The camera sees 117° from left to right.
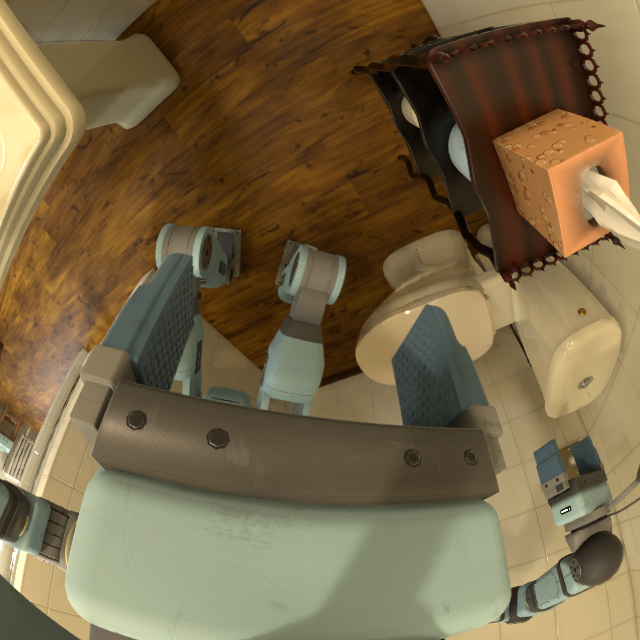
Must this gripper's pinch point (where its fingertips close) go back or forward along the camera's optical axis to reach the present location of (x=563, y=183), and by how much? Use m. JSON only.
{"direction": "forward", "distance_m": 0.084}

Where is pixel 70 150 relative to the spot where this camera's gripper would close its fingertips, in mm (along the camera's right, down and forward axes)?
(-275, -189, 107)

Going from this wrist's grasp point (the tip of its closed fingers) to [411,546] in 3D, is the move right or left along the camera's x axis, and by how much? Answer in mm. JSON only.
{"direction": "right", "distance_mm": 24}

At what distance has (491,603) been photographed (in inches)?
1.57

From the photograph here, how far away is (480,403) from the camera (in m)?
0.09

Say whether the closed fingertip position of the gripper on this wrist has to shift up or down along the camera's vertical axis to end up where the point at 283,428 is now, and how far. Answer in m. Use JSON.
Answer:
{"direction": "down", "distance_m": 0.026}

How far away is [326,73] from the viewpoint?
30.89 inches

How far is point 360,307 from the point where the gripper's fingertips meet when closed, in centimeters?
134.6

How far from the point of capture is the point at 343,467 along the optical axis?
0.06 metres

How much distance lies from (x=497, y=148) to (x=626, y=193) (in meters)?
0.17

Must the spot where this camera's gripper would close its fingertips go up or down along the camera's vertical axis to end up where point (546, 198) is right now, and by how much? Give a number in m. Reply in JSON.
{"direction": "up", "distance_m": 0.121}

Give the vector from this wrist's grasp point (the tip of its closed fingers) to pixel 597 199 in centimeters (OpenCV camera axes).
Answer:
(28.2, -11.7, 7.8)

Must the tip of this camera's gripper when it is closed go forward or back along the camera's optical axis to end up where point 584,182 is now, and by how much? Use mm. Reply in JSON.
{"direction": "forward", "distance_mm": 90}

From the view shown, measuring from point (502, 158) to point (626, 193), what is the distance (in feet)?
0.52

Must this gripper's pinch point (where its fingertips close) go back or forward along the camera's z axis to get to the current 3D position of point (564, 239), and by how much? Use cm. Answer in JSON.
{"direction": "forward", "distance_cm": 12.6}

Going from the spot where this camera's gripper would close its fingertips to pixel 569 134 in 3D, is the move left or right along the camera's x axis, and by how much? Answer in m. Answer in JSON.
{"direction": "right", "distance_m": 0.267}

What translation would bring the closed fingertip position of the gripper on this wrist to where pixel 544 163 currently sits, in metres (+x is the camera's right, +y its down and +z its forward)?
(0.218, -0.145, 0.086)

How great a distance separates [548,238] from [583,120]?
0.501ft

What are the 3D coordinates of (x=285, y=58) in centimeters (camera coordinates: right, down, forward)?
(-10.9, -82.4, 74.6)

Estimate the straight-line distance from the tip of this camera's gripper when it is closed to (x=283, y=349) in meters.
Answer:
0.61
